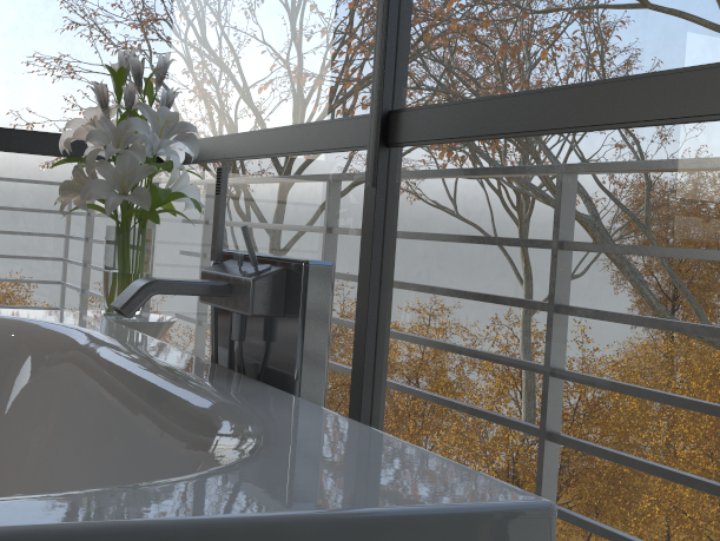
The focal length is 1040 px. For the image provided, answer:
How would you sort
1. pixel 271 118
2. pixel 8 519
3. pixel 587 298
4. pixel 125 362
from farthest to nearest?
pixel 271 118 → pixel 587 298 → pixel 125 362 → pixel 8 519

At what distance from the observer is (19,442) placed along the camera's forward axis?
2.23 m

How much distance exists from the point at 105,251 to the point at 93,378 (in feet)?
3.36

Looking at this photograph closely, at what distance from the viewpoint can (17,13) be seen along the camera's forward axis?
249 inches

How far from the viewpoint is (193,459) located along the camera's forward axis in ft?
4.87

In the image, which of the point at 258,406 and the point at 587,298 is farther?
the point at 587,298

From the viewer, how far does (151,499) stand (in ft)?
3.20

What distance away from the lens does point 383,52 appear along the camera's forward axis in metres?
2.62

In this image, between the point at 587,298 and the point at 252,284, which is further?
the point at 587,298

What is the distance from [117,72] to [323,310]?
1505 mm

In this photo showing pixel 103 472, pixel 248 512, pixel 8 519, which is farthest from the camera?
pixel 103 472

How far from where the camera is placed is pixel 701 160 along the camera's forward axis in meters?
4.42

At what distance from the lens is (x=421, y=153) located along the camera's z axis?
3928mm

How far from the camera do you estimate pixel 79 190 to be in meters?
2.95

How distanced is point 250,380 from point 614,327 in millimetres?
1650

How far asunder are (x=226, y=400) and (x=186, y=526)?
2.18ft

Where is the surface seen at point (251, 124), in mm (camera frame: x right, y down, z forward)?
(-550, -743, 5259)

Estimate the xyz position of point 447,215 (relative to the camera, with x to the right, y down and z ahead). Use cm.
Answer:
(31, -20, 375)

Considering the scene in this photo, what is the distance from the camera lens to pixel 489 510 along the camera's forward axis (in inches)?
42.1

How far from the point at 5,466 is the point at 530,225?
6.15 feet

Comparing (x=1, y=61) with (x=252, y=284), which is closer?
(x=252, y=284)

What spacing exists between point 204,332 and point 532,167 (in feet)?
11.0

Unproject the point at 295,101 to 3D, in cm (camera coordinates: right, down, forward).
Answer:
(-131, -340, 2094)
